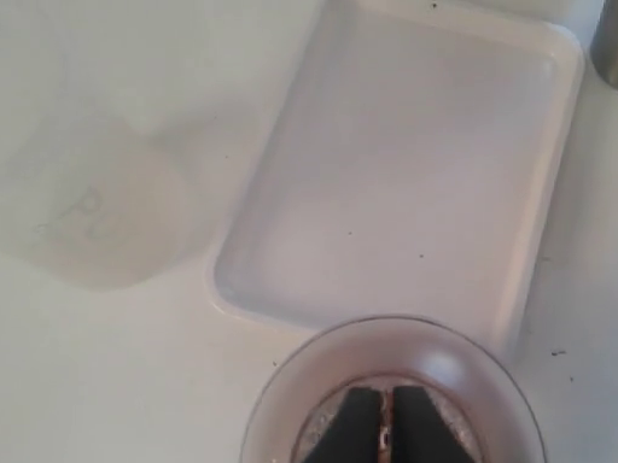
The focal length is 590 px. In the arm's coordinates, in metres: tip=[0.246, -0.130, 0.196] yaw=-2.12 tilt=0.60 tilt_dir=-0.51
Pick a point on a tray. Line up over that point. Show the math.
Tray: pixel (402, 168)
Going straight down, the gripper lands at: (387, 414)
Error right in the image ≈ 0.010 m
Error up in the image ≈ 0.145 m
Image right, in the arm's axes = (cos(yaw), sin(yaw)) = (cos(-2.12), sin(-2.12)) = (-0.522, -0.853)
Image up, in the arm's axes = (-sin(yaw), cos(yaw)) = (0.853, -0.522)
Move = error right × image right + error up × image up = 0.010 × (-0.522, -0.853) + 0.145 × (0.853, -0.522) = (0.118, -0.084) m
Target = tip + move = (0.246, -0.130) + (0.118, -0.084) = (0.364, -0.214) m
Length of the move = √(0.118² + (-0.084)²) = 0.145 m
Lined up before moving (within 0.02 m)? 0.145 ≥ 0.02, so no
